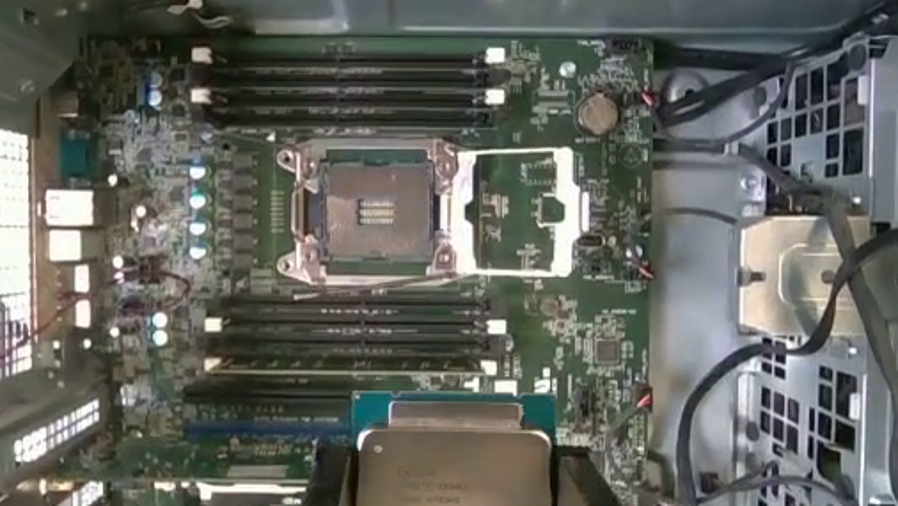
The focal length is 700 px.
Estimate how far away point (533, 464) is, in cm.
15.5
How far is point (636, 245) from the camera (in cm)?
36.6
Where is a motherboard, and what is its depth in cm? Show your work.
Pixel: (345, 217)
Edges: (96, 281), (650, 281)
Apparent span = 650 - 96 = 554 px
True span ≈ 28.9 cm
Depth = focal length × true span / apparent span = 700 × 28.9 / 554 = 36.5 cm
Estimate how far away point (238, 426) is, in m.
0.367
